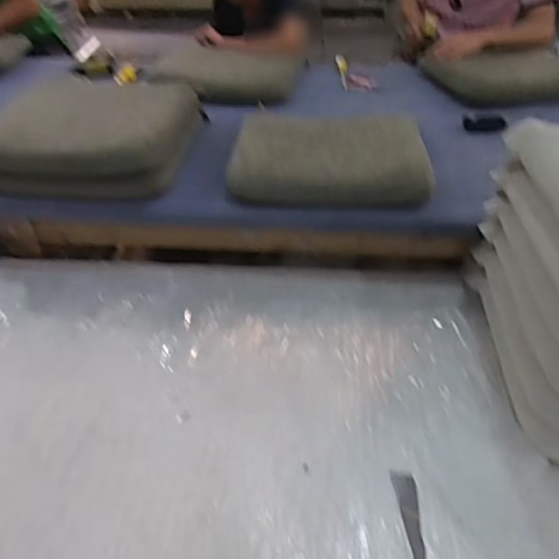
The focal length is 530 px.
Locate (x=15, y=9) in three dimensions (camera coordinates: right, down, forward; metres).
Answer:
(-0.973, -0.995, 1.943)

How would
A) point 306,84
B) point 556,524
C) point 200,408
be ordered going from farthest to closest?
1. point 306,84
2. point 200,408
3. point 556,524

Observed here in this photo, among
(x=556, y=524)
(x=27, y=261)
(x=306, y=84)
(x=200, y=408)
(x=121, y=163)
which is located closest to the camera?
(x=556, y=524)

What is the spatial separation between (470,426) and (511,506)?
0.133m

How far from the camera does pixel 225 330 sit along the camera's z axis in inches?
40.62

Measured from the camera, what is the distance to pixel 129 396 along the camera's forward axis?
2.950ft

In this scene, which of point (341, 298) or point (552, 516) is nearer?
point (552, 516)

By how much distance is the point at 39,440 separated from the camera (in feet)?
2.685

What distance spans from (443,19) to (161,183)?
1.357m

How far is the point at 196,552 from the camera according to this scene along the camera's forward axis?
70.0cm

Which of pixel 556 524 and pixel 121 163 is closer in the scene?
pixel 556 524

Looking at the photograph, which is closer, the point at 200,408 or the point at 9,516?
the point at 9,516

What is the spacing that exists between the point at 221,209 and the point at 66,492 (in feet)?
1.977

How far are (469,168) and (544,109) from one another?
37.3 cm

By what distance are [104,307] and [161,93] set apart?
52.3 cm

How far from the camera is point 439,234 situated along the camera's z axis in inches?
43.91

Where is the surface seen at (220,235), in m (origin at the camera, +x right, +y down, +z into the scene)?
(-0.132, -0.098, 1.179)

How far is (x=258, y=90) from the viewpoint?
1.463m

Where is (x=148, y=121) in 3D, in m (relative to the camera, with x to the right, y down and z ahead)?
(-0.277, -0.335, 1.112)

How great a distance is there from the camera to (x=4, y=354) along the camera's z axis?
0.961m

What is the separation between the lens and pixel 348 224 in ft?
3.578

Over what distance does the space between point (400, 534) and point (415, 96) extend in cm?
124.9

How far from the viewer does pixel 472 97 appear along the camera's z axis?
1.513 metres
